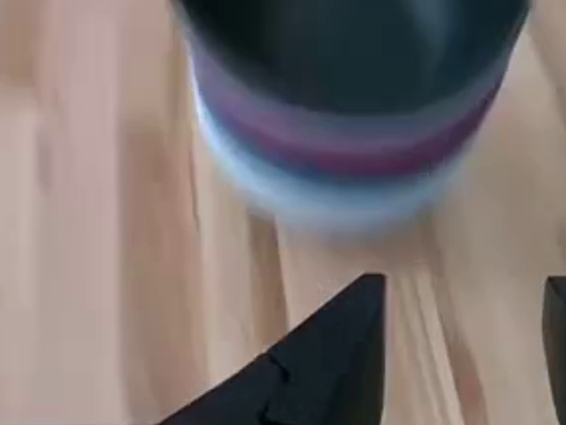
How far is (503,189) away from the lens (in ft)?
1.38

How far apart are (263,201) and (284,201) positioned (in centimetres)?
1.7

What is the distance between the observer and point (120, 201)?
1.301 feet

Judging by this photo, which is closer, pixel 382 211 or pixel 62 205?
pixel 382 211

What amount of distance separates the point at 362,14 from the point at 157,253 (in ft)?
0.59

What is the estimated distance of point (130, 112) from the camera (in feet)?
1.39

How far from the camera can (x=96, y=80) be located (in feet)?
1.42

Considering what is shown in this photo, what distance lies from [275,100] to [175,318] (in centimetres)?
17.1

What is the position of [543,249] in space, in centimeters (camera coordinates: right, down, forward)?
(17.2, 2.5, 40.4)

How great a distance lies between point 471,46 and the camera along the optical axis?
0.848ft

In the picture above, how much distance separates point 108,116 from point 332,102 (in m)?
0.22

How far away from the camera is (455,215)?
0.41 meters

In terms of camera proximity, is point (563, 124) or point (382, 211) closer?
point (382, 211)

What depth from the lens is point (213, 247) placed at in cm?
38.8

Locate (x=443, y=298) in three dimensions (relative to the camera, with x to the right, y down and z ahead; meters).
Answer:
(0.098, 0.053, 0.383)

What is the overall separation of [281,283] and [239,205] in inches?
2.16

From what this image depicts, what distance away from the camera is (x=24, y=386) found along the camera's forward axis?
0.35 metres

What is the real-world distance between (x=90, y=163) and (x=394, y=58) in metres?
0.21

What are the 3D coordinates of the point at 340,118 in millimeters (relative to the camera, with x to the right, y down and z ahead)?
(22, -35, 238)

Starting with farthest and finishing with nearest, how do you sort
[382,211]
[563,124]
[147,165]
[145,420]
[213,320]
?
[563,124] > [147,165] > [213,320] > [145,420] > [382,211]

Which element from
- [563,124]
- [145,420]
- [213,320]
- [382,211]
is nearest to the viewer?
[382,211]

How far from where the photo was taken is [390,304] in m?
0.38
